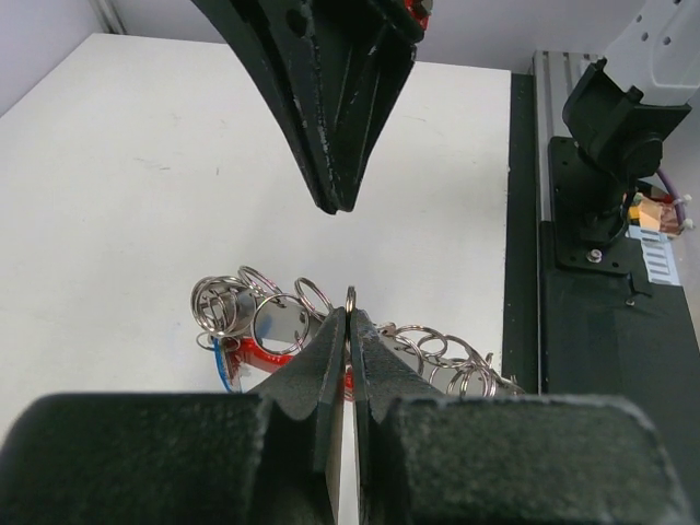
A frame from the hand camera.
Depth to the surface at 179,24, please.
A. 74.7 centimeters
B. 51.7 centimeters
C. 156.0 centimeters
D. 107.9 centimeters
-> A
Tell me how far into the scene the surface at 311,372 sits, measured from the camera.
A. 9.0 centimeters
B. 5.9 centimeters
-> A
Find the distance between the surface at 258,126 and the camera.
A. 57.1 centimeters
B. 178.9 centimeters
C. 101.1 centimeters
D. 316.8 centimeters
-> A
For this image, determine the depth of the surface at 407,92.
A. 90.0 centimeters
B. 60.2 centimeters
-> B
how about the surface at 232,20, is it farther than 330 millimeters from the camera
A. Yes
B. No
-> B
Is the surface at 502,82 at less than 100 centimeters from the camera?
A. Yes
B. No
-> A
